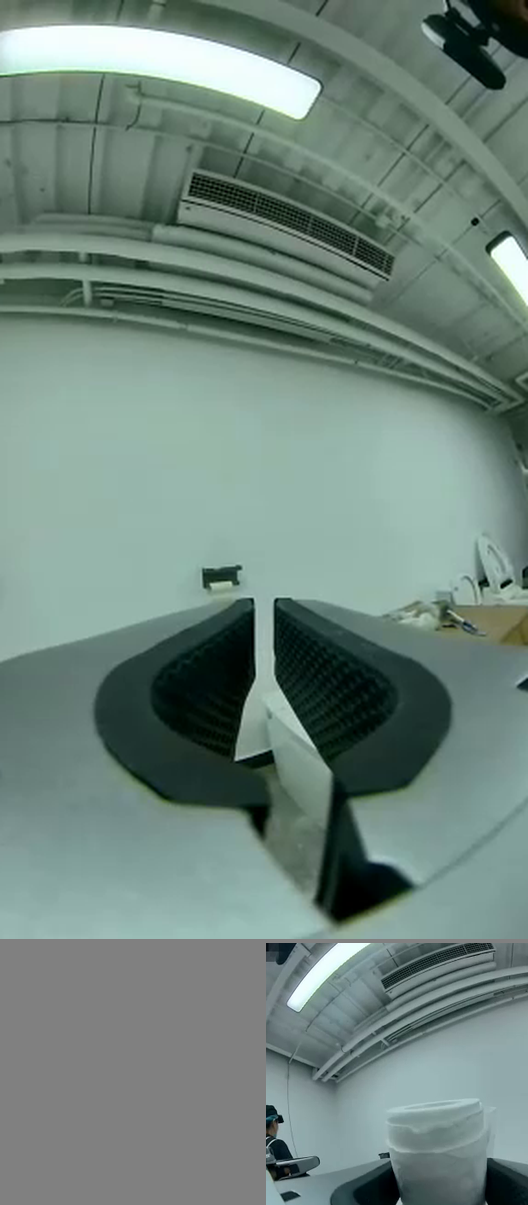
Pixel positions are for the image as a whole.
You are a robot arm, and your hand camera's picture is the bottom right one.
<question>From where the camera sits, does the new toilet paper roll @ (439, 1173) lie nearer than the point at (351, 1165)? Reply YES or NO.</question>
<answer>YES.</answer>
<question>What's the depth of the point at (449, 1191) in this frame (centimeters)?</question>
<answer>Around 5.8cm.</answer>
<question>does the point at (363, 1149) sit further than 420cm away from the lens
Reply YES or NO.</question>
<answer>NO.</answer>
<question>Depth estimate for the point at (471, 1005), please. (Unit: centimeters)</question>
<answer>Around 157.8cm.</answer>
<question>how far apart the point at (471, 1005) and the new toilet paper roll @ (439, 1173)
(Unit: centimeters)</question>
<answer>Around 211.9cm.</answer>
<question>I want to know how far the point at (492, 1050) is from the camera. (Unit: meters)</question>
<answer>Around 1.235m.</answer>
